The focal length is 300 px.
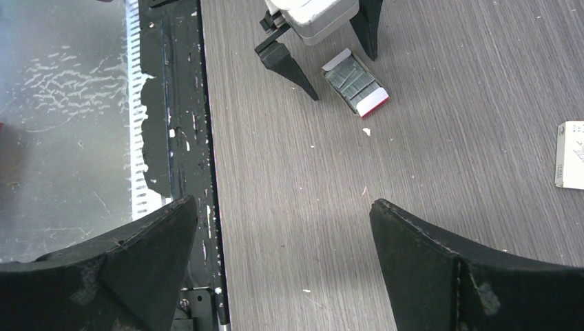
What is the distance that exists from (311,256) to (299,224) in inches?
1.46

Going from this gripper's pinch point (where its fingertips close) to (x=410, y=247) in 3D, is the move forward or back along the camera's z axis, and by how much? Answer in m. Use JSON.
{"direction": "back", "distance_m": 0.047}

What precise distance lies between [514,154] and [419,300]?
0.26 m

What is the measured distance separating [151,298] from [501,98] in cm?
33.9

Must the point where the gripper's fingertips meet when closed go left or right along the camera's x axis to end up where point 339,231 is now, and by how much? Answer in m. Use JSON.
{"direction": "right", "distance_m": 0.058}

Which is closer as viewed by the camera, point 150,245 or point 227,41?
point 150,245

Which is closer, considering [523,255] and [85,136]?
[523,255]

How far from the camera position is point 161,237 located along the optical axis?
0.11 m

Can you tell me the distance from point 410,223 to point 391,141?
226 mm

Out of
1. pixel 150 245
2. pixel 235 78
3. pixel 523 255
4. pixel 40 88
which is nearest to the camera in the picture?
pixel 150 245

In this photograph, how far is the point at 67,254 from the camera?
7.7cm

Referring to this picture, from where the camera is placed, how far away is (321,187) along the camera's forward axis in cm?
33.2

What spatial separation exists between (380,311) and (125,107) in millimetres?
431

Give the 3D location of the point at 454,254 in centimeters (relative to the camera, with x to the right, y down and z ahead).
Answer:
(4.4, 2.3, 7.8)

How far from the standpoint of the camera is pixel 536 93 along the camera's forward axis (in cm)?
28.2

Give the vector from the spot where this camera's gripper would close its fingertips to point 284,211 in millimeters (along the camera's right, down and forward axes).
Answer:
(-2, 30, 192)

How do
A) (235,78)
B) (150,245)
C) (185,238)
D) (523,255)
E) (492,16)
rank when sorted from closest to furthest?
1. (150,245)
2. (185,238)
3. (523,255)
4. (492,16)
5. (235,78)

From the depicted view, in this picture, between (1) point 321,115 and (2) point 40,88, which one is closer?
(1) point 321,115

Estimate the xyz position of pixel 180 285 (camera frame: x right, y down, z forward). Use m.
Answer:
(-0.047, 0.050, 0.129)

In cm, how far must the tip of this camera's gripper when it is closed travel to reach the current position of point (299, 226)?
19.0

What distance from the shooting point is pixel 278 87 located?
0.37m

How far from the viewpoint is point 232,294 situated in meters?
0.34

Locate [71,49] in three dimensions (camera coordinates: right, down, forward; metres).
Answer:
(-0.367, -0.201, 0.498)

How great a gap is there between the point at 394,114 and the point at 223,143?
0.21 metres

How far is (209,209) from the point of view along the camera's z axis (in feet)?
1.22

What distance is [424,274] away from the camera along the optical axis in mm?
92

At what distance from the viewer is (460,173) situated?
0.29m
